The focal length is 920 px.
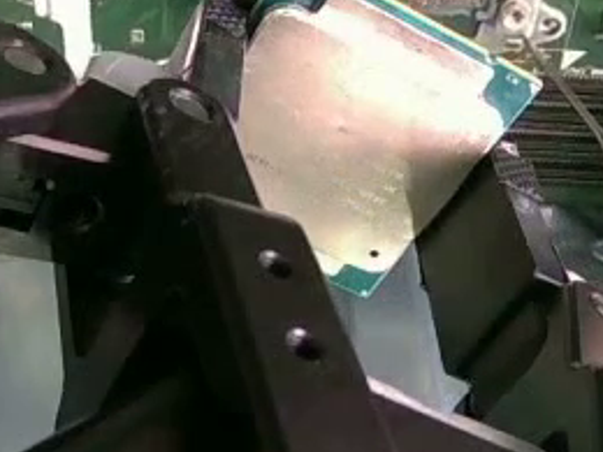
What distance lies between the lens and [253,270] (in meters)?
0.087

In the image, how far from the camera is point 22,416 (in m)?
0.220

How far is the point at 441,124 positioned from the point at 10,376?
5.35 inches

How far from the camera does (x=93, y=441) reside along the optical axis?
7.2cm

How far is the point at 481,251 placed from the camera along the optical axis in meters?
0.145

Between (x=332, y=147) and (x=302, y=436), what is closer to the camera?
(x=302, y=436)

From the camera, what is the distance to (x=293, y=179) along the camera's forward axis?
0.504ft

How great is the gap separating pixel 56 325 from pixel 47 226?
0.143 m

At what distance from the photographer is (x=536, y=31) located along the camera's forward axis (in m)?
0.264

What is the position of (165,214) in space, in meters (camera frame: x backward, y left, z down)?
(-0.097, 0.014, -0.001)

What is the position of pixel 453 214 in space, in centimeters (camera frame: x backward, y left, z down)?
(-15.4, -2.5, -0.2)

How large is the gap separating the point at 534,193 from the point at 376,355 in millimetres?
104

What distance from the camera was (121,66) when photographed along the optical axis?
0.129 meters

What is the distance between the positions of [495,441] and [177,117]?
52mm

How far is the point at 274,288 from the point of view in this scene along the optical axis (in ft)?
0.283

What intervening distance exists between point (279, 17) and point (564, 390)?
6.6 cm

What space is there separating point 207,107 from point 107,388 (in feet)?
0.127

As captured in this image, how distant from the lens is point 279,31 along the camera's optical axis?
13.6 cm

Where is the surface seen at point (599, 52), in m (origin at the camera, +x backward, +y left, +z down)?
(-0.270, -0.088, -0.052)
